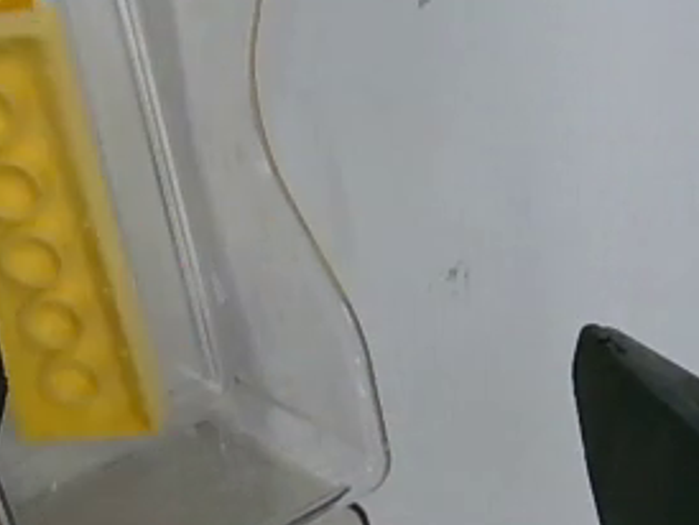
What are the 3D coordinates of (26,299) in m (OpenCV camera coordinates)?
(-0.067, 0.008, 0.206)

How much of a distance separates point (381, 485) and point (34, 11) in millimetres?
175

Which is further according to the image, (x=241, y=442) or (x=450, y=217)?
(x=450, y=217)

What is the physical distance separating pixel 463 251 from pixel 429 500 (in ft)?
0.260

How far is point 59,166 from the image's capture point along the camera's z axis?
0.651ft

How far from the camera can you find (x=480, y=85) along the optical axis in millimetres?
301

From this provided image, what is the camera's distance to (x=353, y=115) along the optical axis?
0.275 m

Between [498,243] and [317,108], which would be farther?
[498,243]

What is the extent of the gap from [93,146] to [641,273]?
219 mm

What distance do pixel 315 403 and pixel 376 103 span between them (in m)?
0.086

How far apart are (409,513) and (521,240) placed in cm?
9.3

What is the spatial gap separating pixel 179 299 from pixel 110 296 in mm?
40

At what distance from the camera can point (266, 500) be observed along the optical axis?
232mm

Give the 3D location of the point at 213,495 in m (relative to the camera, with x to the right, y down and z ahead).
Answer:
(-0.032, 0.055, 0.237)

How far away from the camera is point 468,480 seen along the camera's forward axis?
1.071 ft

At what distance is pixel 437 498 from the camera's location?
320 millimetres

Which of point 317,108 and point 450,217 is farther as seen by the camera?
point 450,217

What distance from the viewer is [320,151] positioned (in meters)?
0.271

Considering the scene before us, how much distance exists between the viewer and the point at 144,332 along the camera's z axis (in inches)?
9.41

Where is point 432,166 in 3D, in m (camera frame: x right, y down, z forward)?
(0.024, -0.028, 0.295)

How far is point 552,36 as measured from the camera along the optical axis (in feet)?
1.033
